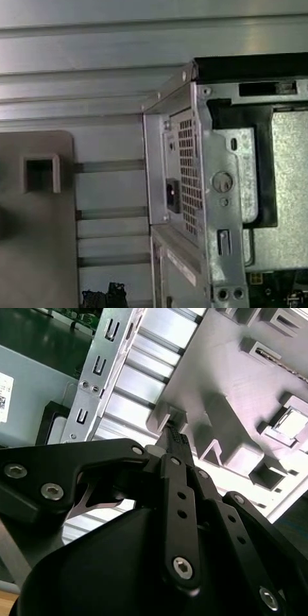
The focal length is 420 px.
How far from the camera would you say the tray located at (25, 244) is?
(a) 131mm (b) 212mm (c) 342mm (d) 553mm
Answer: (c) 342mm
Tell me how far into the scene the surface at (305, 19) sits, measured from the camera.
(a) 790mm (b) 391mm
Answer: (b) 391mm
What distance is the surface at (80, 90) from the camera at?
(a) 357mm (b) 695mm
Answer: (a) 357mm
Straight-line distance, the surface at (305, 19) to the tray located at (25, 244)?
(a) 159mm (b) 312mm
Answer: (b) 312mm
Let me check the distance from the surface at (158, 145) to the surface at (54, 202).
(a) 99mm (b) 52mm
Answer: (a) 99mm
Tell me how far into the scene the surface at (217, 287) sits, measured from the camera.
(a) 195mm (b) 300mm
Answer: (a) 195mm
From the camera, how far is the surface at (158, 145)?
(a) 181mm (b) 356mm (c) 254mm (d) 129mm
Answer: (b) 356mm
